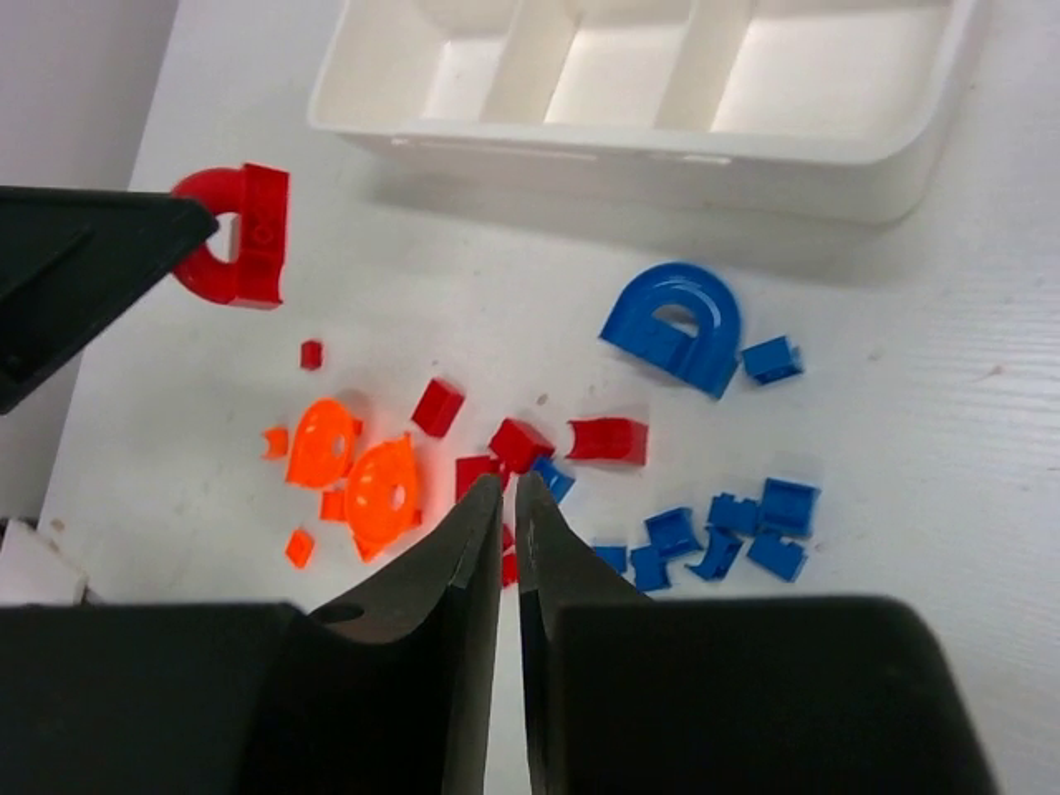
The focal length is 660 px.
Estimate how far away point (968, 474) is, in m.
0.188
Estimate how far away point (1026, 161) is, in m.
0.193
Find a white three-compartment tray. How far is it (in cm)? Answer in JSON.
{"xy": [789, 106], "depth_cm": 23.5}
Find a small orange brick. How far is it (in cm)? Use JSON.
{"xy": [300, 547], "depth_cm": 35.6}
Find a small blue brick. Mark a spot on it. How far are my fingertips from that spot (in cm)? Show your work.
Where the fingertips would meet: pixel (510, 487), depth ≈ 14.9 cm
Small blue brick: pixel (770, 363), depth ≈ 21.2 cm
Forward = object depth - fingertip depth = 21.2 - 14.9 = 6.3 cm
Right of the fingertips ≈ 8.2 cm
Down from the fingertips ≈ -3.2 cm
Straight-line distance = √(forward² + right² + down²) = √(6.3² + 8.2² + (-3.2)²) = 10.8 cm
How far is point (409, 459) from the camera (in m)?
0.301
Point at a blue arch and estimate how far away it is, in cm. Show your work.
Location: (701, 360)
Opposite edges: (625, 289), (739, 348)
Size in pixels = √((739 - 625)² + (348 - 289)²) = 128 px
True size ≈ 4.8 cm
Distance = focal length × true size / size in pixels = 660 × 4.8 / 128 = 24.8 cm
